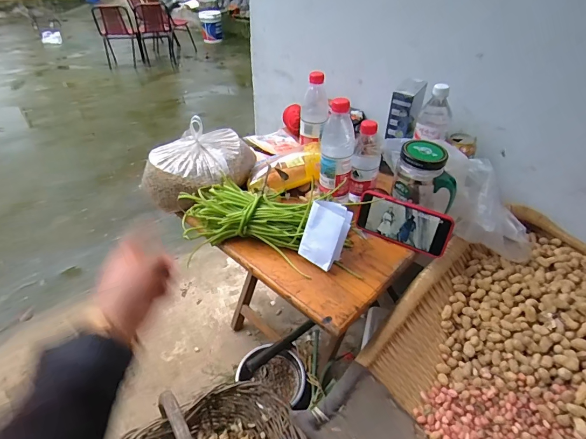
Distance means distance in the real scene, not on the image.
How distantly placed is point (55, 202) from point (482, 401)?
6.533 ft

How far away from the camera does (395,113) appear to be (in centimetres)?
75.4

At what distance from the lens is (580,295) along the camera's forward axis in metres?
0.60

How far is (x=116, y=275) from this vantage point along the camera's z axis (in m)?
0.34

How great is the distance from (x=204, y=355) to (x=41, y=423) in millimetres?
853

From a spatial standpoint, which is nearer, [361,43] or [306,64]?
[361,43]

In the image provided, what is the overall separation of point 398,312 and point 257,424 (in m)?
0.50

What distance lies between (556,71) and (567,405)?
1.622 ft

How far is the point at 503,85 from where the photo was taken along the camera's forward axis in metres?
0.67

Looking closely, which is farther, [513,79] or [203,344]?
[203,344]

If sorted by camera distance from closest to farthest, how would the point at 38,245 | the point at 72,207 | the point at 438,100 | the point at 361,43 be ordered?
the point at 438,100, the point at 361,43, the point at 38,245, the point at 72,207

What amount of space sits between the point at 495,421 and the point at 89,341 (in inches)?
22.47

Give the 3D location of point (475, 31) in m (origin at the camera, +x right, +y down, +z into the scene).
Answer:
(0.352, -0.363, 0.675)

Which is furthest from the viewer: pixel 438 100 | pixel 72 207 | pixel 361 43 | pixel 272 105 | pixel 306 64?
pixel 72 207

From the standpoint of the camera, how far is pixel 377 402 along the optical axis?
0.54m

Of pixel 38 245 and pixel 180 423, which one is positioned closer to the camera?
pixel 180 423

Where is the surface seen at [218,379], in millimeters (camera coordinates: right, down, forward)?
(-207, 447, 980)

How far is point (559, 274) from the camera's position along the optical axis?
66.7cm

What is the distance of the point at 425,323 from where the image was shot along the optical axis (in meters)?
0.62

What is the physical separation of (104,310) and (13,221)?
5.759 feet

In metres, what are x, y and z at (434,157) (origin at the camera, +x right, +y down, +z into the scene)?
(0.244, -0.106, 0.603)

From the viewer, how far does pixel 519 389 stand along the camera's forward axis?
541 mm

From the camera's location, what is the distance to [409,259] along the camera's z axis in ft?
2.05
